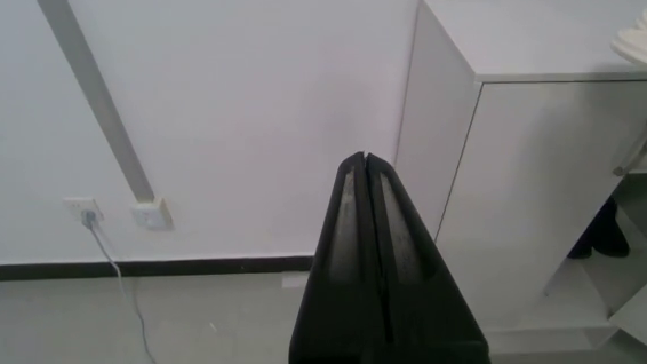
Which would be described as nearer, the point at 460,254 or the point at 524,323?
the point at 460,254

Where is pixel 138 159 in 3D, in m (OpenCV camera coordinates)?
(-0.453, -0.055, 0.926)

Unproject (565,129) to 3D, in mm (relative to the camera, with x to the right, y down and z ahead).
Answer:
(339, -73, 509)

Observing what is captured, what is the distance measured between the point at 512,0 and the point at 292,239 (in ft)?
2.754

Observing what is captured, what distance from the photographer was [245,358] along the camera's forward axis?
1.075 meters

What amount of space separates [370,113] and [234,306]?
2.442 feet

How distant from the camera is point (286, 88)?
2.655ft

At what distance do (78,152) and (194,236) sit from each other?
15.09 inches

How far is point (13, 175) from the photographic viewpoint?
964 mm

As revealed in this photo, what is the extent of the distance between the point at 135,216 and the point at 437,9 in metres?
0.908

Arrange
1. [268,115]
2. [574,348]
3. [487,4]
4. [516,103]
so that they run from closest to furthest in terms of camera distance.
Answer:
[516,103], [487,4], [268,115], [574,348]

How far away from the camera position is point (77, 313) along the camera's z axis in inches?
46.32

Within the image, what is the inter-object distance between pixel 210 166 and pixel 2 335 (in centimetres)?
86.1

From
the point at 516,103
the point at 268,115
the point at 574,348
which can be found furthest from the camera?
the point at 574,348

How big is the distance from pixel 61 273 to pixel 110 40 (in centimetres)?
88.4

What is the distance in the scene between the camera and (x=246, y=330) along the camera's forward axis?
1.130 m

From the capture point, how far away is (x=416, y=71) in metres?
0.720

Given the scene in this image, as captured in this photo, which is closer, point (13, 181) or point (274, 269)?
point (13, 181)

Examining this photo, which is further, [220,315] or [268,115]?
[220,315]

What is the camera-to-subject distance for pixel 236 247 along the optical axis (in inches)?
46.44

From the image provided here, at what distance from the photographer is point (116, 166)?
0.939 meters

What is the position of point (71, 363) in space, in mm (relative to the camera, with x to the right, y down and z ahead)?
(-695, 500, 1039)

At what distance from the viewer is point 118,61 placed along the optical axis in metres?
0.758
